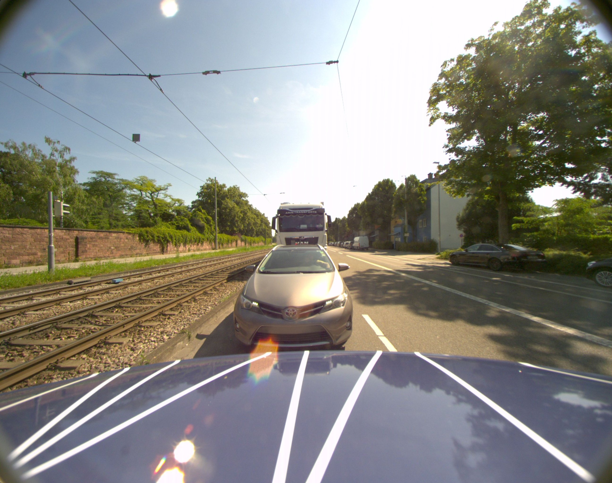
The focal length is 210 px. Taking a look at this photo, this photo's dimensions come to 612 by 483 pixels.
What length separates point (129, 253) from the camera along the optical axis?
1748cm

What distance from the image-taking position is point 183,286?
8.16 m

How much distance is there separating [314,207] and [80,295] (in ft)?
30.0

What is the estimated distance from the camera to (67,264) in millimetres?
12922

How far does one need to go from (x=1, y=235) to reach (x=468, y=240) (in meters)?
32.6

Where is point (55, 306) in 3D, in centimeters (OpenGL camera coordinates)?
(-627, -156, -535)

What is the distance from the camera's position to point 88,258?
14.2 meters

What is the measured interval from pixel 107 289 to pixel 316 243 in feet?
27.0

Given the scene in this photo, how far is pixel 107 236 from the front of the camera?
1553cm

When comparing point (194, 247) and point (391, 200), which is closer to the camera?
point (194, 247)

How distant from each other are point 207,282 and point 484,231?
22639mm

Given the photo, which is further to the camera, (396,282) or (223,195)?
(223,195)

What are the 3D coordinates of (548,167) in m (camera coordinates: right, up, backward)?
(14.30, 4.54, -12.73)

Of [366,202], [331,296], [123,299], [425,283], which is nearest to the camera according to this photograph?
[331,296]

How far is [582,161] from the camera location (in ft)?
37.5

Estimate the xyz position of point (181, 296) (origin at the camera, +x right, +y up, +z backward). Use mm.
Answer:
(-3974, -1645, -6776)

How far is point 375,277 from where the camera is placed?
9412 mm

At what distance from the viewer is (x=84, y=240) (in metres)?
13.8

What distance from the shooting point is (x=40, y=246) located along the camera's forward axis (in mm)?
11638

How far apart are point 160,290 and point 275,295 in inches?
227

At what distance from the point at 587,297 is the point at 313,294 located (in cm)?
885

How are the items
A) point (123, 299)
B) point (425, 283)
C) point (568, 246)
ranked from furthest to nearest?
point (568, 246) > point (425, 283) > point (123, 299)
